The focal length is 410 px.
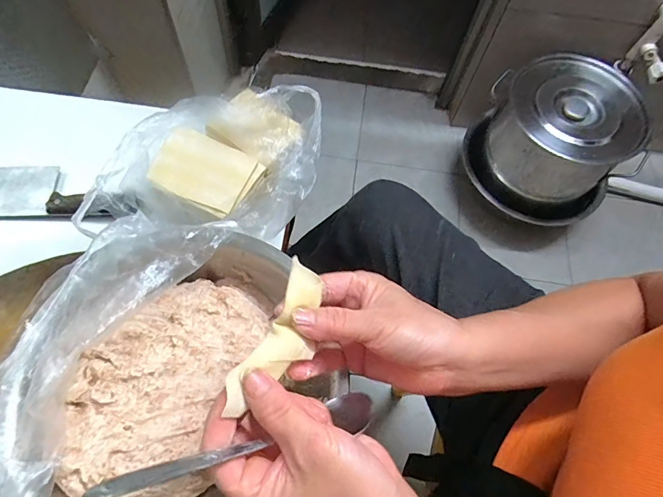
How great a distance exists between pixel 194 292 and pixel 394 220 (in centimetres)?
26.1

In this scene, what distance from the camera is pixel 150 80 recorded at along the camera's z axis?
101.2 cm

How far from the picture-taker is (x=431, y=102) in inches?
54.91

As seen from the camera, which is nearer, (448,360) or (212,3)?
(448,360)

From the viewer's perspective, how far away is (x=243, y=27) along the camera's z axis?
123.2cm

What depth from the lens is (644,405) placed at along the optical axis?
21.6cm

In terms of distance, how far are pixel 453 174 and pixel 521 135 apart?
29.6 centimetres

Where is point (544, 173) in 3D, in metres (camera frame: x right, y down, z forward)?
(0.510, -0.180, 0.984)

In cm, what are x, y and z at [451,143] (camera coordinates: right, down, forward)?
(37.3, -32.8, 127.7)

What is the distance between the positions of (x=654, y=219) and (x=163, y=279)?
56.28 inches

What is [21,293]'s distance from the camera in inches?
16.86

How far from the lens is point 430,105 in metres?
1.384

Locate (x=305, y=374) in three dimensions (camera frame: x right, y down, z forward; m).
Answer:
(-0.017, 0.085, 0.276)

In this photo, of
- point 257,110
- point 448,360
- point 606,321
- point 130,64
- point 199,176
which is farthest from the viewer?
point 130,64

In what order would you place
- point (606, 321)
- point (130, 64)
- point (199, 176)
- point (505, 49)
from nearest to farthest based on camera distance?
point (606, 321) → point (199, 176) → point (130, 64) → point (505, 49)

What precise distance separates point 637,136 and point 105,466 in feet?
3.708

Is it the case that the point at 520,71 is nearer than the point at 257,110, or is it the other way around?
the point at 257,110

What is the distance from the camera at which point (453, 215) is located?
3.842 ft

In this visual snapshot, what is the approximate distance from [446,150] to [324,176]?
0.387 metres

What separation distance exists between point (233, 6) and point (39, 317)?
3.695 ft

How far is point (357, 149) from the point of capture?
126.3cm

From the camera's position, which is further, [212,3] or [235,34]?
[235,34]

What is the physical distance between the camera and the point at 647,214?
4.040ft
